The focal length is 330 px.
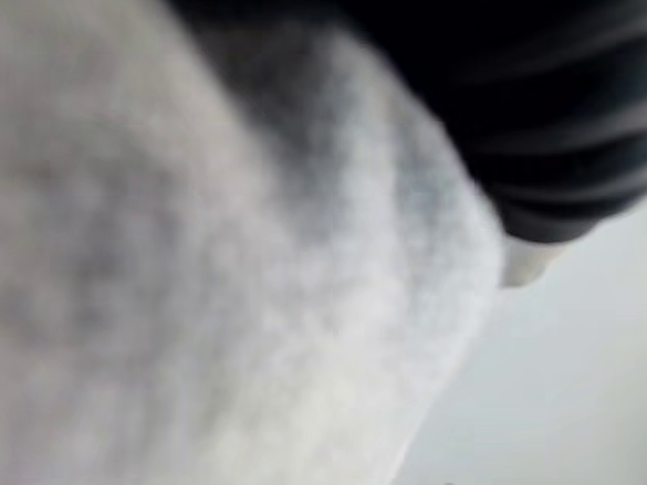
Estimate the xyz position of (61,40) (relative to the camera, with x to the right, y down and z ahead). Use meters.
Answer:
(-0.056, -0.043, 0.077)

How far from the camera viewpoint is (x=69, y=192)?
0.240 ft

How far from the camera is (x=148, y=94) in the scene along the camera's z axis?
3.36 inches

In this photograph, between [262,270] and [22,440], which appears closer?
[22,440]

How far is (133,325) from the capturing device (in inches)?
3.00

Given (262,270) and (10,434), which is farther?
(262,270)

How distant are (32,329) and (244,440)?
5.4 centimetres

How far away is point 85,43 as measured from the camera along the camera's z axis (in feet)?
0.261

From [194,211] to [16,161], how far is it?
0.110ft

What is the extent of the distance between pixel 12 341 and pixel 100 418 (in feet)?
0.073

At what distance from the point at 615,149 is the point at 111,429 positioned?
127mm

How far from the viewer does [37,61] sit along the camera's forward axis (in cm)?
7.4

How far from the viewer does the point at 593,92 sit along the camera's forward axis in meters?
0.070

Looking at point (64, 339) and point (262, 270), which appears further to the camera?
point (262, 270)

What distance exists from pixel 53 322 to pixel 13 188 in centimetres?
2.7

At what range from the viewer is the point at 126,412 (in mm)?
73

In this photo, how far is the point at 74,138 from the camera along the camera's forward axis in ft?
0.249

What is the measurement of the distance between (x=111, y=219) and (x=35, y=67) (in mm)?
34

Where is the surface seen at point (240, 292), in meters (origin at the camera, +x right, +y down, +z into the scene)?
(-0.022, 0.013, 0.089)

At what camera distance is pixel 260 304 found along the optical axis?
91mm

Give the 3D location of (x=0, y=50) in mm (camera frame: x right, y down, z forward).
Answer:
(-64, -38, 71)
